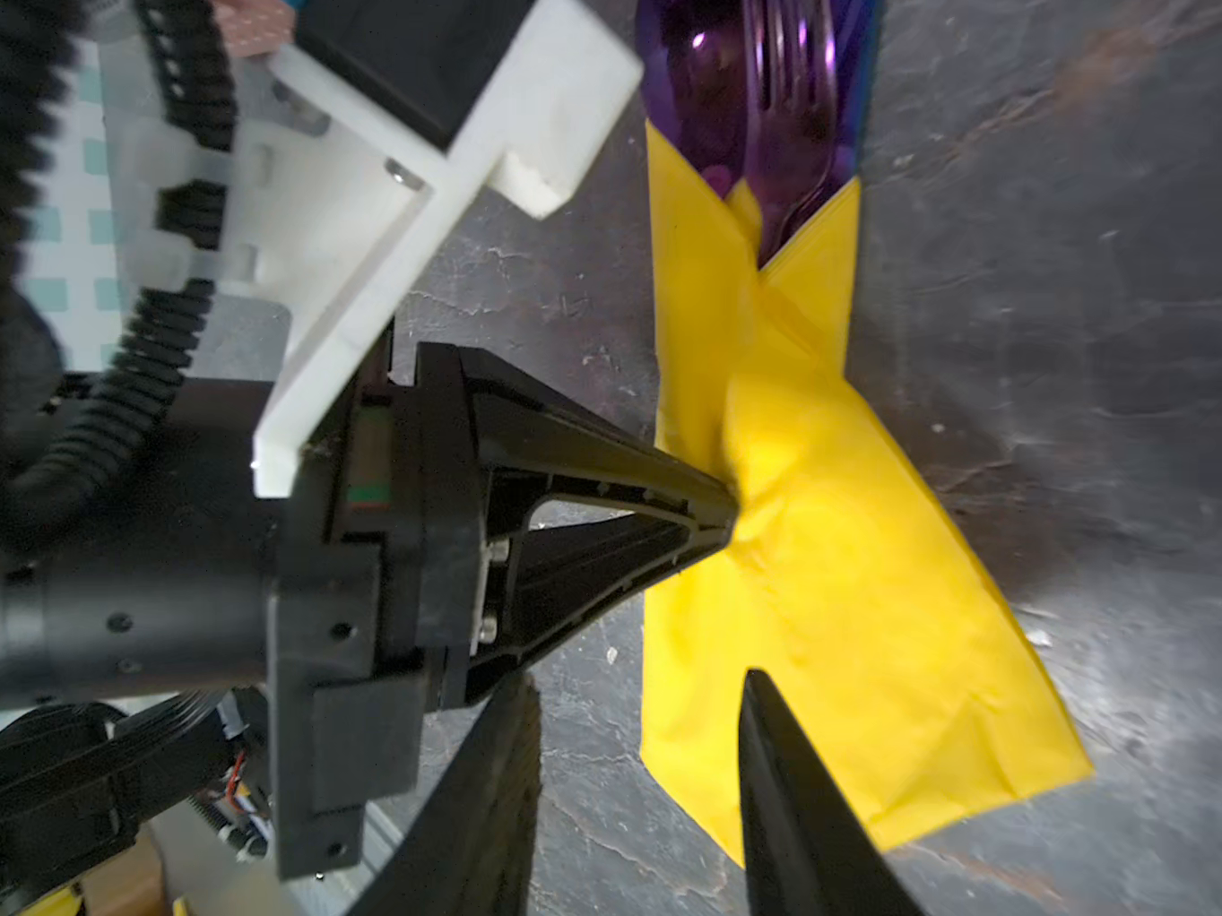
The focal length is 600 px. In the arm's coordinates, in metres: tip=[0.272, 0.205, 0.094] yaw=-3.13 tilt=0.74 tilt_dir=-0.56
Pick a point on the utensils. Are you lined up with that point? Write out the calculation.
Utensils: at (771, 42)
Where the gripper would land if lowered vertically: (795, 571)
Offset right in the image ≈ -0.011 m
Offset up in the image ≈ 0.119 m
Image right, in the arm's axes = (cos(yaw), sin(yaw)) = (cos(-3.13), sin(-3.13)) = (-1.000, -0.012)
Image up, in the arm's axes = (-sin(yaw), cos(yaw)) = (0.012, -1.000)
Move = offset right · image right + offset up · image up = -0.011 · (-1.000, -0.012) + 0.119 · (0.012, -1.000) = (0.012, -0.119) m
Goal = tip + move = (0.272, 0.205) + (0.012, -0.119) = (0.284, 0.086) m
Length of the move = √(0.012² + (-0.119)²) = 0.120 m
Lined up (within 0.02 m)? 0.120 ≥ 0.02, so no
